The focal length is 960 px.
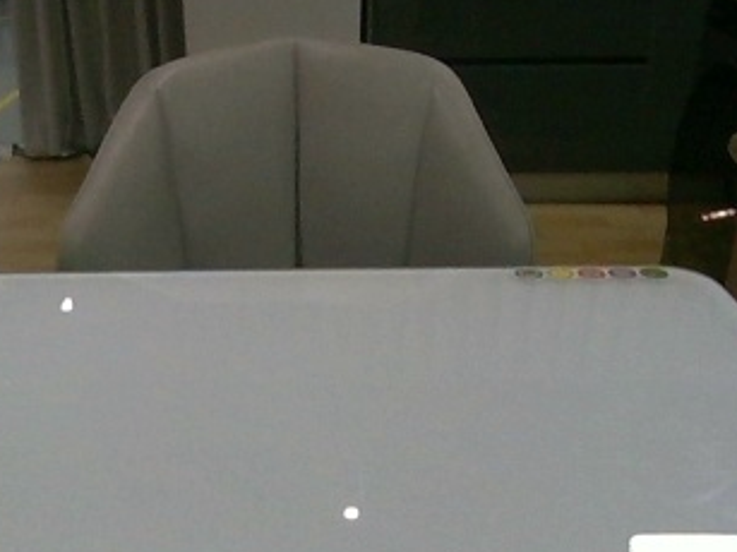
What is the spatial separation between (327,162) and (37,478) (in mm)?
518

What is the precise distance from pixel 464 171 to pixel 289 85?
19.7 cm

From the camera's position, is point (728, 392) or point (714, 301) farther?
point (714, 301)

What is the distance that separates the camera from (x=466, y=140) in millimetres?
997

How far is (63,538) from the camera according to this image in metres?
0.51

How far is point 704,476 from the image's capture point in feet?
1.99

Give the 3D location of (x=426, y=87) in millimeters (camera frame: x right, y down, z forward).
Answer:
(56, -189, 1016)

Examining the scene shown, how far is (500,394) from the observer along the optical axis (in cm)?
69.2

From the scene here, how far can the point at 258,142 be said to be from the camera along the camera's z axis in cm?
98.9

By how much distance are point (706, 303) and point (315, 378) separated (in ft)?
1.19

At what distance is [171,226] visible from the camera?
3.203 feet

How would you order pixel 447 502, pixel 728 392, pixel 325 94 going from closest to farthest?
pixel 447 502, pixel 728 392, pixel 325 94

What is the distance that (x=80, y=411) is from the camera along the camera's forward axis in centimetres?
64.6

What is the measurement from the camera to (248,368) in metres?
0.72

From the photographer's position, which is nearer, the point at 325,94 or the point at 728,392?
the point at 728,392

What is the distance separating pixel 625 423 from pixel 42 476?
38.9 cm

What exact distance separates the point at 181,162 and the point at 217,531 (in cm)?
53.3

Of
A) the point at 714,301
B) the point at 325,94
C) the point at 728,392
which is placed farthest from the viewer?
the point at 325,94

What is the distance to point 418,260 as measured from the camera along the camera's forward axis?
998 millimetres

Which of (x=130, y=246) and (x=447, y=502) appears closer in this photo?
(x=447, y=502)

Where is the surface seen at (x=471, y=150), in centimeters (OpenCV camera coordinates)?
(10.0, -12.3, 99.4)

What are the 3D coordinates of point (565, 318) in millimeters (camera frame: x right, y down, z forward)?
(163, 37, 820)

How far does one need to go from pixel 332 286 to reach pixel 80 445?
0.32 meters
